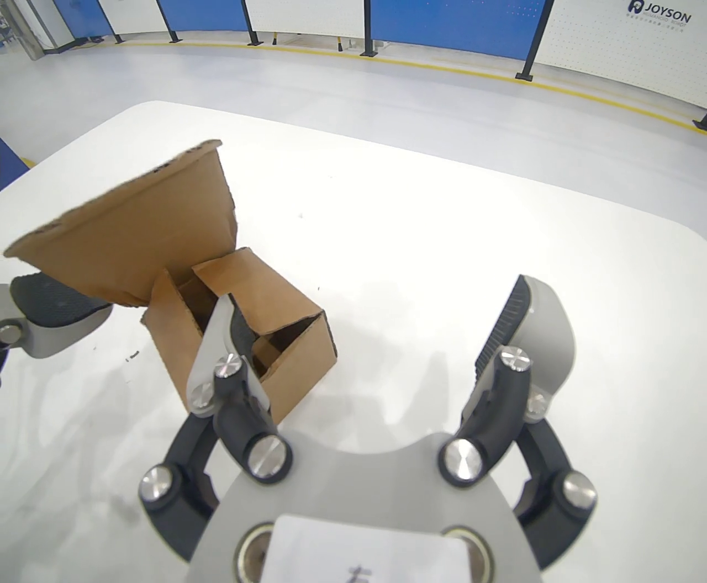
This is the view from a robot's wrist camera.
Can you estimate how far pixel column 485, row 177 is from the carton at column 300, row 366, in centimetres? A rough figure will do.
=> Around 34 centimetres.
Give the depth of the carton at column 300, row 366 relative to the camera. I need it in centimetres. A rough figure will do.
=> 16 centimetres.
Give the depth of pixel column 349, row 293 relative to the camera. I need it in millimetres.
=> Around 252 millimetres.
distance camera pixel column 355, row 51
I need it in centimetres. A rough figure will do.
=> I'd say 272 centimetres.
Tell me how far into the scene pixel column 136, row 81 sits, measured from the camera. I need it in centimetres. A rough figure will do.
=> It's roughly 247 centimetres from the lens.
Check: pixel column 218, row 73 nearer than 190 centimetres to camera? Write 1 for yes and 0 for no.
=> 0
